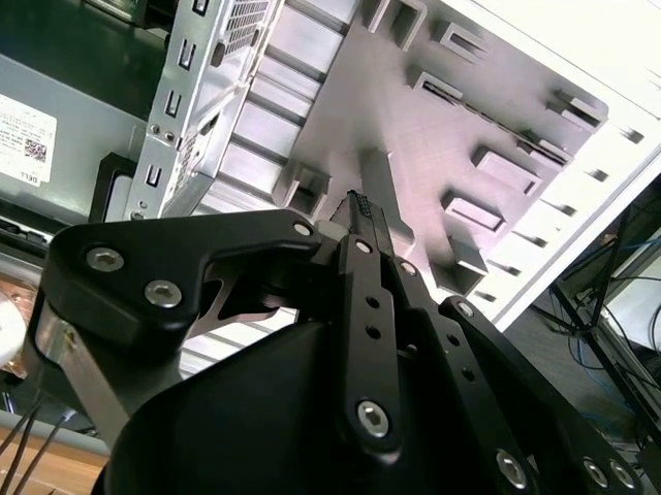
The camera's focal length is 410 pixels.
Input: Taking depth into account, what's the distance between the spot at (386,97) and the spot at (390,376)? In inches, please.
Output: 11.5 inches
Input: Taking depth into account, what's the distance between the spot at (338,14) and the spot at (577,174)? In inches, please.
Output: 9.8 inches
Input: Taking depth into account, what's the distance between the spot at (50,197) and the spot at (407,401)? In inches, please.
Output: 8.7 inches
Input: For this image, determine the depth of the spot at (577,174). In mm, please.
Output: 362 millimetres
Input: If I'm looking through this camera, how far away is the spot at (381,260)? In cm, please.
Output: 13.4 centimetres
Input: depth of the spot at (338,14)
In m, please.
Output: 0.304 metres
